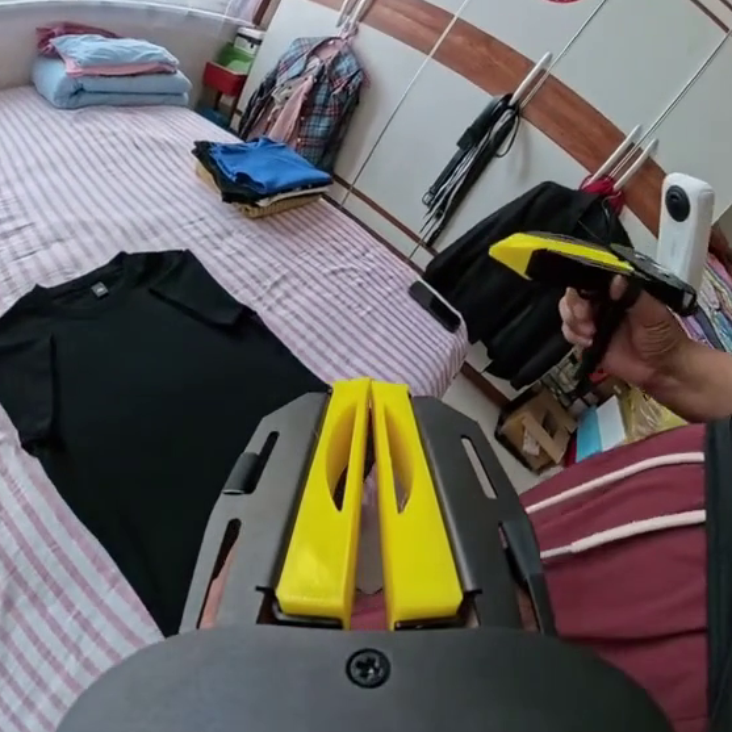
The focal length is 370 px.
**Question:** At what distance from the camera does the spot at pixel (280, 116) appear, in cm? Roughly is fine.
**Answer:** 156 cm.

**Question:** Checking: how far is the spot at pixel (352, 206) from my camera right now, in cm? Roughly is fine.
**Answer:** 194 cm.

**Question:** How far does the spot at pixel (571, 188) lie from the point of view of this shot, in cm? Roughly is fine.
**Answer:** 140 cm.

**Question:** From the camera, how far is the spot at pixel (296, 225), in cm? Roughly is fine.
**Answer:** 107 cm.

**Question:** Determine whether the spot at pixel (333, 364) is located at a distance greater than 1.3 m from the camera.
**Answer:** Nope.

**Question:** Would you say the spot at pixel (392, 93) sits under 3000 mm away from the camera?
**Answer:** Yep.

